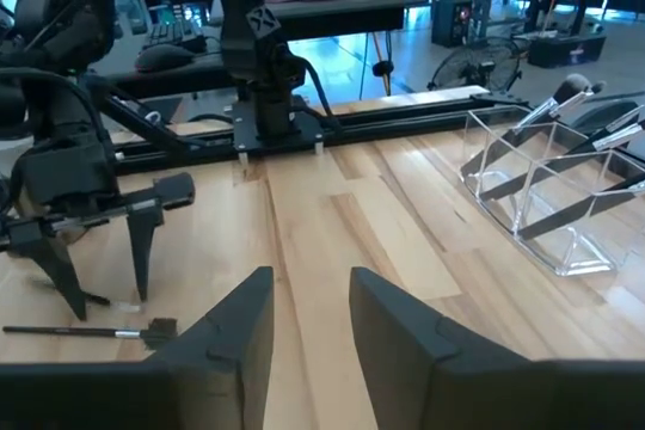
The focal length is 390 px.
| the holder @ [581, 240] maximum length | 198 millimeters |
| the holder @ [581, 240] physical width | 117 millimeters |
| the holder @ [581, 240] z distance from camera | 342 millimeters |
